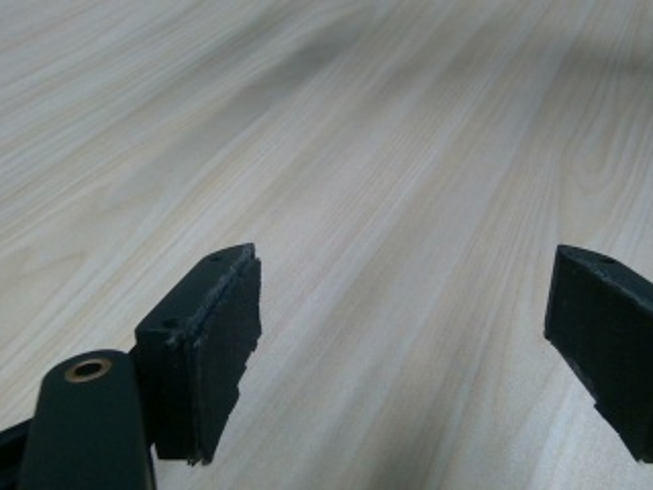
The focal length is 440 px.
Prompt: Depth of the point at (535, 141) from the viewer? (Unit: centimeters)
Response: It's roughly 21.1 cm from the lens.

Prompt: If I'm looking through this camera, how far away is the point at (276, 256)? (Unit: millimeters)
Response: Depth: 179 mm.

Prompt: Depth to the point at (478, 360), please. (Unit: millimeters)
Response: It's 148 mm away.

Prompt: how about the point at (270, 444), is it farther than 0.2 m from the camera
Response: no

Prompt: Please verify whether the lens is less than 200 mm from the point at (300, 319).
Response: yes

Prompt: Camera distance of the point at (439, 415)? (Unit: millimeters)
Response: 138 mm from the camera.

